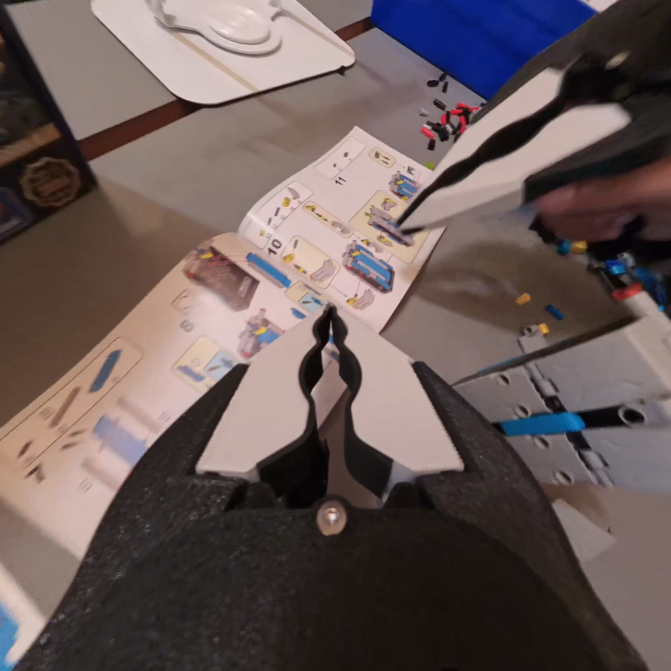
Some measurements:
Prompt: Has the grey plate @ [589, 384] got more than 20cm of space between it and the camera? Answer yes or no.
Response: No

Prompt: If you measured from the camera, how much farther would the white tray @ [203, 47] be than the grey table @ [152, 225]? (in cm)
Response: 7.8cm

Prompt: How far is the grey plate @ [589, 384] to the grey table @ [152, 225]? (in cm)
Response: 25.9cm

Prompt: distance from the white tray @ [203, 47] to the dark box @ [33, 152]? (in cm)
Response: 21.9cm

Prompt: What is the Euclidean distance between the open instruction booklet @ [326, 232] and the point at [273, 200]? (in cm)
Response: 4.6cm

